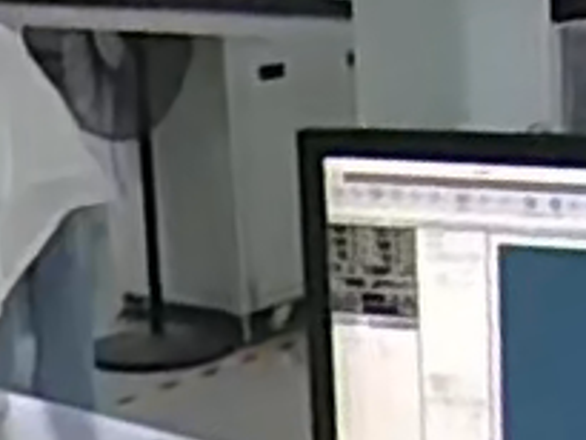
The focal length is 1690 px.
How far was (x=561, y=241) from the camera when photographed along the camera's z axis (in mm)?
984

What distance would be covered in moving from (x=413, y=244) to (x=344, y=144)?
2.96 inches

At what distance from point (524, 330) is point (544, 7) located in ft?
1.215

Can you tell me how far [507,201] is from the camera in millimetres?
996

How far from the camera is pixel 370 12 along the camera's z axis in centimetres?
132.9

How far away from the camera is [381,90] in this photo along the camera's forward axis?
1.334m

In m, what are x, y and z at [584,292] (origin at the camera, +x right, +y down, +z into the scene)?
(0.171, 0.043, 0.983)

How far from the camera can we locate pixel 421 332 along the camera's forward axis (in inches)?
40.76

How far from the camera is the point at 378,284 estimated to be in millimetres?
1043

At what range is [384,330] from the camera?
3.440ft

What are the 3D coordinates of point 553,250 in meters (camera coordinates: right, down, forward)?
(0.152, 0.017, 0.985)

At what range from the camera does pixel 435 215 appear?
1.014 m

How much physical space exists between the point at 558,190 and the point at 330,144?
0.498ft

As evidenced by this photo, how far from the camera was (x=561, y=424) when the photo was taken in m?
1.007

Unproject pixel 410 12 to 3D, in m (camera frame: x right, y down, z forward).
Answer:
(0.090, -0.159, 1.299)
